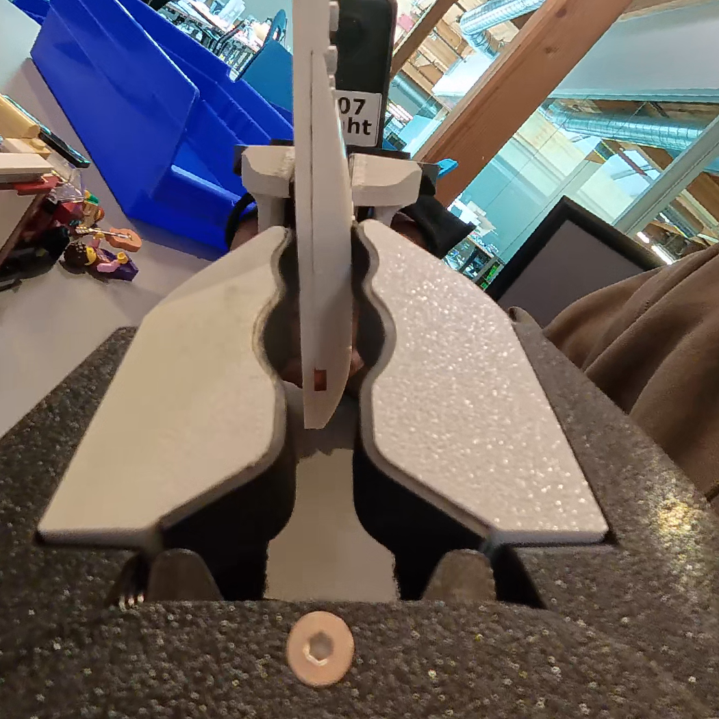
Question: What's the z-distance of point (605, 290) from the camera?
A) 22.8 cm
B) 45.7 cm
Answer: B) 45.7 cm

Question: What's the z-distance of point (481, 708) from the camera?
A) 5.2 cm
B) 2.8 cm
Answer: A) 5.2 cm

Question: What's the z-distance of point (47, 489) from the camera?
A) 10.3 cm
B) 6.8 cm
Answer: B) 6.8 cm

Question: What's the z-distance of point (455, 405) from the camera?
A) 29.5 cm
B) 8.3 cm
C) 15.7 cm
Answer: B) 8.3 cm

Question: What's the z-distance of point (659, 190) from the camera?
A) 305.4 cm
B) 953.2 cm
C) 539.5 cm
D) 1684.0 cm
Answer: A) 305.4 cm

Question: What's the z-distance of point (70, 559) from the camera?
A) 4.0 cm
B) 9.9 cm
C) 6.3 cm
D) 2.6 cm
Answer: C) 6.3 cm

